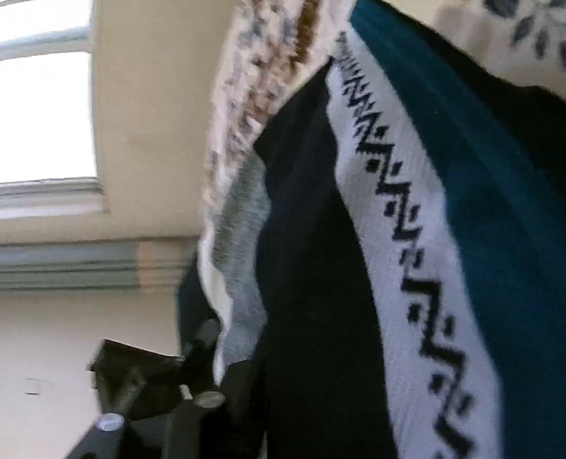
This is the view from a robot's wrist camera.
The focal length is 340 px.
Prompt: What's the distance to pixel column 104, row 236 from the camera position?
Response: ~6.9 feet

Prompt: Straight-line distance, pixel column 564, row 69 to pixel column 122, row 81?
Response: ~5.5 feet

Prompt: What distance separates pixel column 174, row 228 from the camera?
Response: ~7.1 feet

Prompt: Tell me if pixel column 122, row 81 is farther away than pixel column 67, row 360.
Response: no

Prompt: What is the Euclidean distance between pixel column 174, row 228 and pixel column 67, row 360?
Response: ~3.6 feet

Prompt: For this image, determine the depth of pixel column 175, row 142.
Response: ~5.7 feet

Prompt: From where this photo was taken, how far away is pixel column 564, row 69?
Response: ~0.4 feet

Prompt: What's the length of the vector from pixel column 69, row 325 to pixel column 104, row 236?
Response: ~2.1 feet

